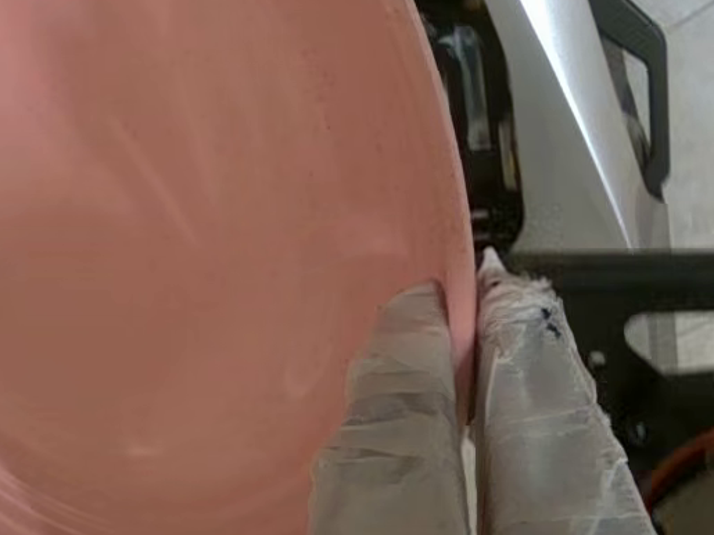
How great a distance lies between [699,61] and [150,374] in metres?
0.928

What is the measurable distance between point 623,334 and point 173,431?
11.9cm

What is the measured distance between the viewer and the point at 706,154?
40.62 inches

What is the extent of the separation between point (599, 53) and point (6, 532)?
709 millimetres

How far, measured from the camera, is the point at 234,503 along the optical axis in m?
0.196

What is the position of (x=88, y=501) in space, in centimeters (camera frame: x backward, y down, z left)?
(-21.0, 5.6, 6.4)

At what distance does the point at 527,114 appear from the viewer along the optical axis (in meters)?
0.828

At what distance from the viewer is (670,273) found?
0.781ft

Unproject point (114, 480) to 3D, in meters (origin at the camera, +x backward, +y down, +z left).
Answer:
(-0.210, 0.051, 0.057)

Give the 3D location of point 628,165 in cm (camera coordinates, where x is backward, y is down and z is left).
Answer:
(-82.5, -9.3, -25.2)

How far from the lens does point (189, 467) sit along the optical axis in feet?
0.668

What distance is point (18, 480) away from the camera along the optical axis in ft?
0.701

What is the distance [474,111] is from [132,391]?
0.718m

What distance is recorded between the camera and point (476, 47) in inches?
33.12

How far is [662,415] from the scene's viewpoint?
8.87 inches

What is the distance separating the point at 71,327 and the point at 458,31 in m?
0.709

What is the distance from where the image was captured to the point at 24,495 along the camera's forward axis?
21.3 centimetres
